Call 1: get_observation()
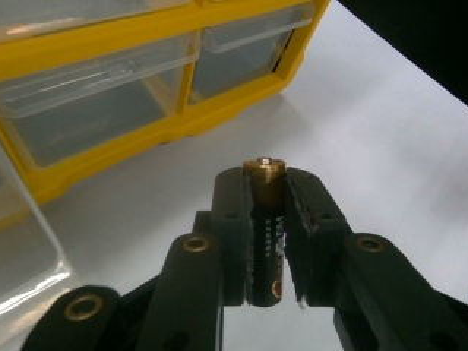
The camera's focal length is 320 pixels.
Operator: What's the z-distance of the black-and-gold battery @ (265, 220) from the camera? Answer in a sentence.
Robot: Along the camera's viewing axis, the black-and-gold battery @ (265, 220) is 9.2 cm out.
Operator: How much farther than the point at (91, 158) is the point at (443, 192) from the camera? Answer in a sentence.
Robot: The difference in camera distance, the point at (443, 192) minus the point at (91, 158), is 11.9 cm.
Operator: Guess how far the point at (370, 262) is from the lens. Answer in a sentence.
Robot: The estimated depth of the point at (370, 262) from the camera is 5.8 cm.
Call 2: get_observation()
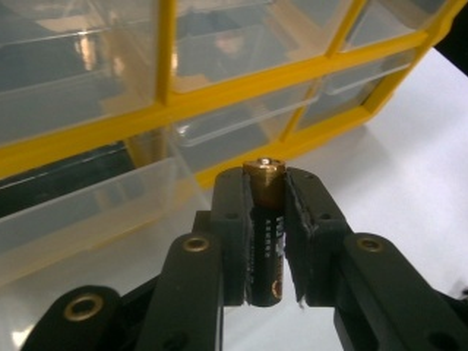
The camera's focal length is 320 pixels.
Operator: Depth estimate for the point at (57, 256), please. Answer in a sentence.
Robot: The depth of the point at (57, 256) is 19.9 cm.
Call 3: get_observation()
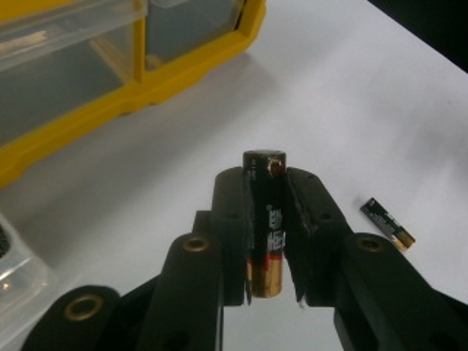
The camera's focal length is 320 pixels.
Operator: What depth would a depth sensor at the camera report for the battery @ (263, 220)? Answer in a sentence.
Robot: In this image, the depth of the battery @ (263, 220) is roughly 8.9 cm.
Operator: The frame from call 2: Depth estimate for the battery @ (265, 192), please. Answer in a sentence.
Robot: The battery @ (265, 192) lies at roughly 9.0 cm from the camera.
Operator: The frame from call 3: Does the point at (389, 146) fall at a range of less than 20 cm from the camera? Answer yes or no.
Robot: No
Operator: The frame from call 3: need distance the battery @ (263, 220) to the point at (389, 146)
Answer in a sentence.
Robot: The battery @ (263, 220) and the point at (389, 146) are 28.3 cm apart.
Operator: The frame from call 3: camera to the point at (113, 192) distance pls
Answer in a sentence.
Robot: The range from the camera to the point at (113, 192) is 22.6 cm.
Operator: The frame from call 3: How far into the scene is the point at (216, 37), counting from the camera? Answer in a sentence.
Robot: The distance from the camera to the point at (216, 37) is 29.2 cm.
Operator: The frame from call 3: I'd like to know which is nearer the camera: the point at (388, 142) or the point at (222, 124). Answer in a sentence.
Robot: Of the point at (222, 124) and the point at (388, 142), the one nearer the lens is the point at (222, 124).
